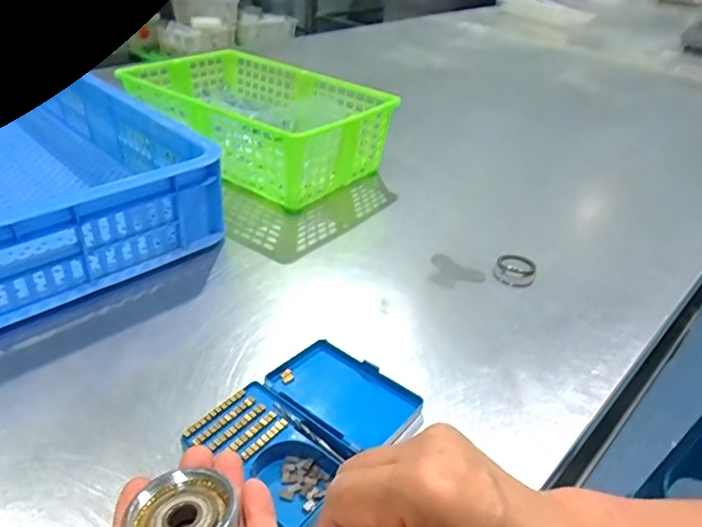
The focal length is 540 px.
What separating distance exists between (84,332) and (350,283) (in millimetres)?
270

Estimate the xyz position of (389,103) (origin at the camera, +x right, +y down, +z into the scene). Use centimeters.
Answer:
(5.2, -21.7, 72.9)

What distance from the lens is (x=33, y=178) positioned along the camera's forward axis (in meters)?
0.68

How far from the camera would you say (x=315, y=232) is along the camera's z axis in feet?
2.04

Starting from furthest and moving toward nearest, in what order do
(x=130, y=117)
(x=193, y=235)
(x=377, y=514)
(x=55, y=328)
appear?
(x=130, y=117) > (x=193, y=235) > (x=55, y=328) > (x=377, y=514)

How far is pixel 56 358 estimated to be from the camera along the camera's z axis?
436 millimetres

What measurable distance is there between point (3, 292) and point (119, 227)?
0.11 metres

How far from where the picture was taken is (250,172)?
67.1 cm

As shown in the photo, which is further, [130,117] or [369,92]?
[369,92]

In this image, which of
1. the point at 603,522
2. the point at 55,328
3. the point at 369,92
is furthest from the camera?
the point at 369,92

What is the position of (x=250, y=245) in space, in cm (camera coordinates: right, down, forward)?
(-11.1, -2.0, 59.3)

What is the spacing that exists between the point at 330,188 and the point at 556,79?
2.439ft

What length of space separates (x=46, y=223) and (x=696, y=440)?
114.7cm

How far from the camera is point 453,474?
0.637 ft

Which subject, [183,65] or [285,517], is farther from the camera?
[183,65]

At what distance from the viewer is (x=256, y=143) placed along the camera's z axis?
64.6cm

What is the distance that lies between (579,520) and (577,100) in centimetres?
119.3

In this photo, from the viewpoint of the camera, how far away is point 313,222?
2.102ft

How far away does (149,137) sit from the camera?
0.64 meters

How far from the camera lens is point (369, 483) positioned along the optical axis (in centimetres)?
20.2

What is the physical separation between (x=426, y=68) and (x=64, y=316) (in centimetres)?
120.3

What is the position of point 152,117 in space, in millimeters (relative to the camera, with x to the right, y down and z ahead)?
(-228, -167, 616)

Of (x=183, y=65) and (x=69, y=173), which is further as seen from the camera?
(x=183, y=65)
